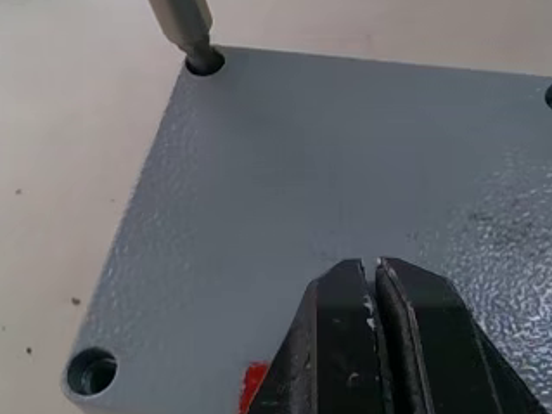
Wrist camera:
distance from camera to the spot at 329,407 ... 6.4 cm.
farther target (the spot at 154,212, the spot at 47,52) ... The spot at 47,52.
the spot at 447,75 distance from viewpoint ... 12.7 cm.
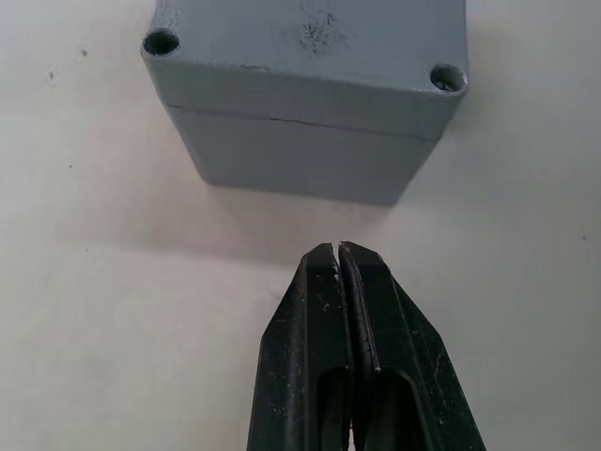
distance from camera to the spot at 375,428 ... 6.2 cm.
farther target (the spot at 370,54, the spot at 171,375) ... The spot at 171,375.
the lid at 311,37 distance from viewpoint ... 8.4 cm.
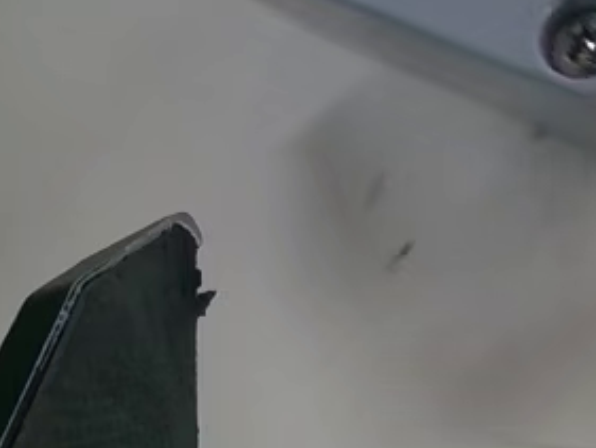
distance from camera to the screw at 586,37 ... 6.7 cm.
farther target (the spot at 306,266, the spot at 32,319) ... The spot at 306,266.
the spot at 257,136 distance from viewpoint ... 13.1 cm.
